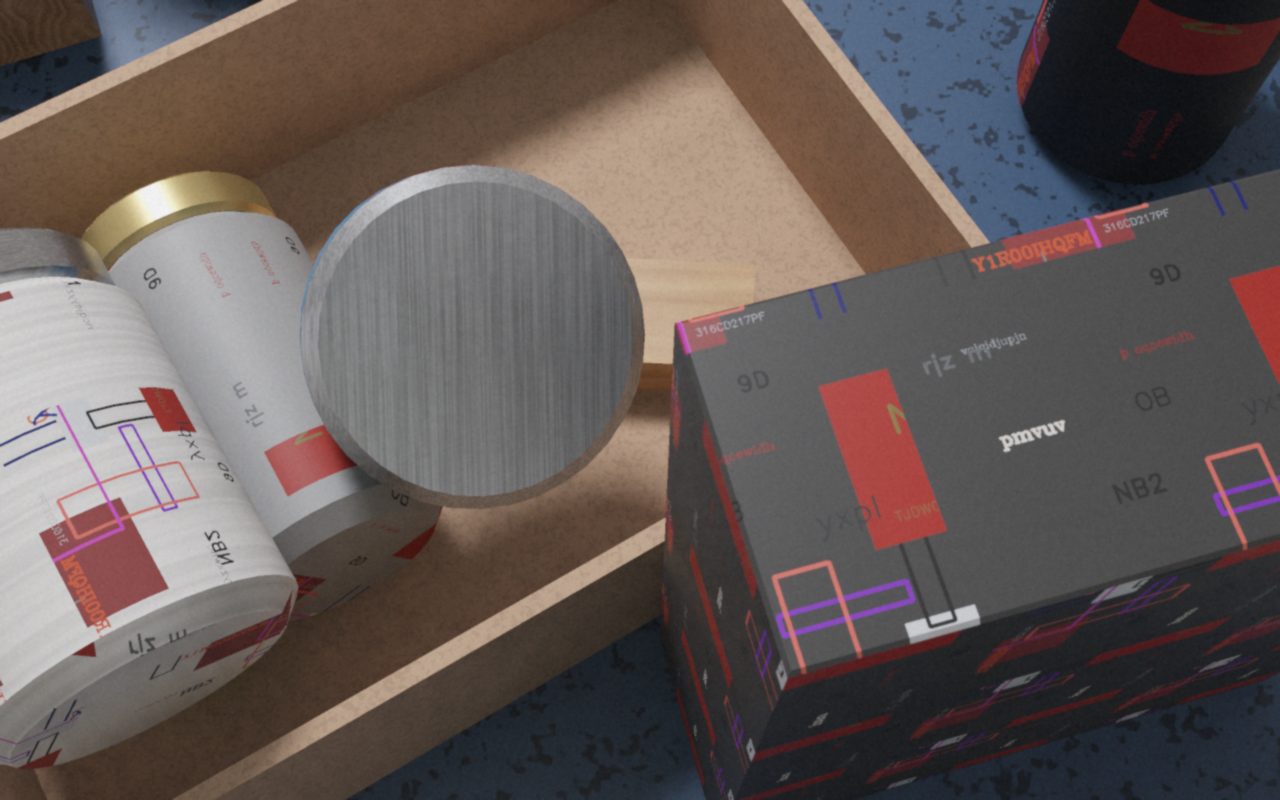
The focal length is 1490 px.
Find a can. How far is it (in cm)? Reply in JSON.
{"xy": [472, 336], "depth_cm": 36.3}
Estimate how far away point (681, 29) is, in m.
0.517
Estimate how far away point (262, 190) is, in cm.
49.3
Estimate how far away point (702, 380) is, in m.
0.231
